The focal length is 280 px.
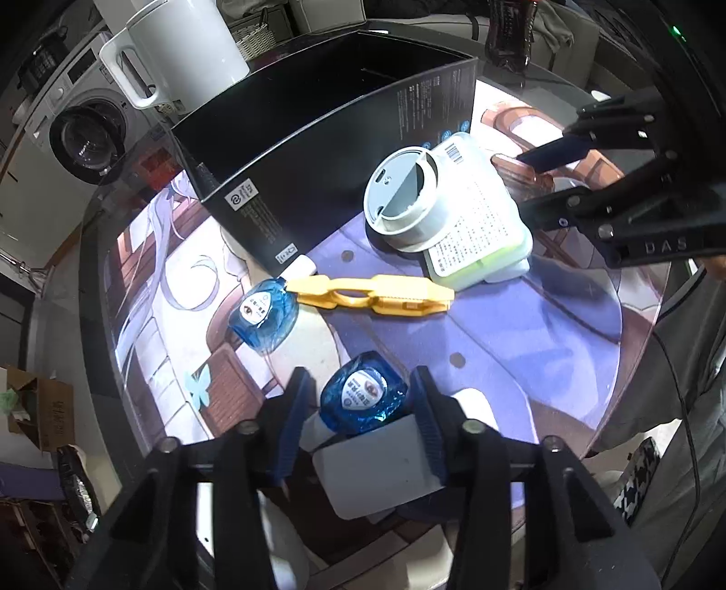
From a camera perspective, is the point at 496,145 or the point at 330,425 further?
the point at 496,145

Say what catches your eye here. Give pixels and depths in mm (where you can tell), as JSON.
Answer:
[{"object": "clip", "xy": [372, 297], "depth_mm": 123}, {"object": "washing machine", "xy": [86, 135]}, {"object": "printed mat", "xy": [521, 327], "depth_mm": 127}, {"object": "kettle", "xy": [177, 49]}]

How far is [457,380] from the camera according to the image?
0.125m

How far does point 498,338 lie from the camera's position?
12.8 cm

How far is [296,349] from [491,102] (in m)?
0.271

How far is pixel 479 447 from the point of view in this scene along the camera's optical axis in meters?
0.066

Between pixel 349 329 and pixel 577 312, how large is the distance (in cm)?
13.0

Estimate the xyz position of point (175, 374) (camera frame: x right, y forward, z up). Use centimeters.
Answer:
(-12.2, 14.8, -4.7)

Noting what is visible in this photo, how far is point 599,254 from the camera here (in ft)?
0.432

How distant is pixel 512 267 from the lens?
0.121m

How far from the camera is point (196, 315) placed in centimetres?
16.0

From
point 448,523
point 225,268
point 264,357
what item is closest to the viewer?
point 448,523

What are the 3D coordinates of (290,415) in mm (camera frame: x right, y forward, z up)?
(-24, 87, -38)

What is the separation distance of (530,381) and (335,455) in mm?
100

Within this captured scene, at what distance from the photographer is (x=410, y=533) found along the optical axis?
0.101 meters

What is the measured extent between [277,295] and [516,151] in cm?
20.0

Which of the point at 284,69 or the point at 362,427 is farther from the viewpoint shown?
the point at 284,69

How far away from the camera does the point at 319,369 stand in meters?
0.137
